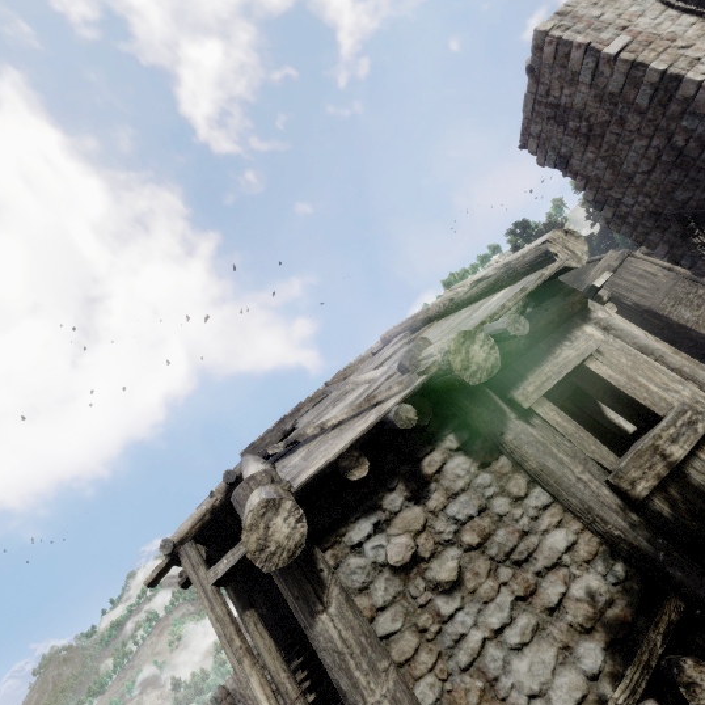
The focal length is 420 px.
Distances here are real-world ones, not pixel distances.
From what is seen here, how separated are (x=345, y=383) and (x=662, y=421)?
17.2ft

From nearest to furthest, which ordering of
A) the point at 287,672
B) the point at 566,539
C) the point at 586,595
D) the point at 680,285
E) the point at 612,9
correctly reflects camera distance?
1. the point at 586,595
2. the point at 566,539
3. the point at 287,672
4. the point at 612,9
5. the point at 680,285

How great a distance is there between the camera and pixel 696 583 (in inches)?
146

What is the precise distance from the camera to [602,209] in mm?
15222

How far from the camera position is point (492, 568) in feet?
13.1

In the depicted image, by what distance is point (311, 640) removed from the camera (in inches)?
148

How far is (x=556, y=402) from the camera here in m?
6.92

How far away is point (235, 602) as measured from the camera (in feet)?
33.6

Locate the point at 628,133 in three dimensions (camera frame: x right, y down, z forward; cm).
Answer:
(795, -636, 1248)

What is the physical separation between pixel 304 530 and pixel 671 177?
14.7 metres

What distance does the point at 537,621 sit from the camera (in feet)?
12.2

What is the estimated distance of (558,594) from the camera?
3.83 metres

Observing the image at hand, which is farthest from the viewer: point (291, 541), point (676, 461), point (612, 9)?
point (612, 9)

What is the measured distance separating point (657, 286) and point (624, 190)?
917 centimetres

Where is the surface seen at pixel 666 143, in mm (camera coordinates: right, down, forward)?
(8602, -5761, 11937)

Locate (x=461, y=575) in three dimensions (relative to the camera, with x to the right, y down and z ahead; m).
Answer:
(0.99, 2.06, 3.96)

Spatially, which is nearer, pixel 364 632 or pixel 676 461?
pixel 364 632

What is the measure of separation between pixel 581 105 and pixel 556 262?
35.7ft

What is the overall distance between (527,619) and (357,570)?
1.50 meters

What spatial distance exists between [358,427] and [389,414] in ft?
1.28

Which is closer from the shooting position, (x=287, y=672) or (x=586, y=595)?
(x=586, y=595)

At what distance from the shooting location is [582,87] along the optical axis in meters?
12.4

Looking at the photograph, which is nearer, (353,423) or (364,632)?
(364,632)
